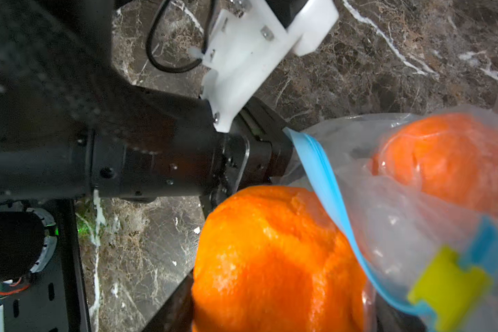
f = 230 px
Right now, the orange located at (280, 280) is 0.7 inches from the gripper tips.
